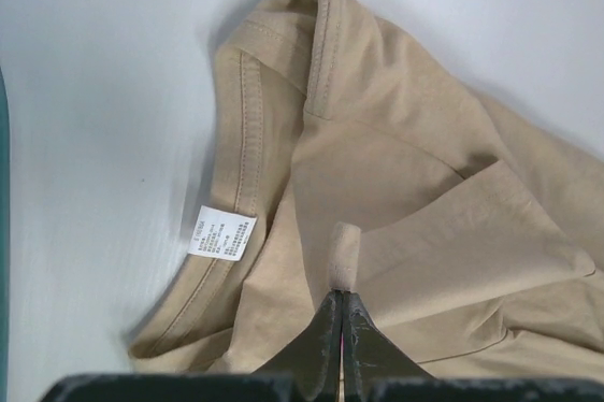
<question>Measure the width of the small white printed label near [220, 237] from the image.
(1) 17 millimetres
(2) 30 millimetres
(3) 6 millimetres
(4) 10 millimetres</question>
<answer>(2) 30 millimetres</answer>
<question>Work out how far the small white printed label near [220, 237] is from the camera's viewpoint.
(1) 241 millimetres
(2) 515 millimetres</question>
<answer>(1) 241 millimetres</answer>
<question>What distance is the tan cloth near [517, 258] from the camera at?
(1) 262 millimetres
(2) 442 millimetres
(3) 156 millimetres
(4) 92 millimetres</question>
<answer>(1) 262 millimetres</answer>
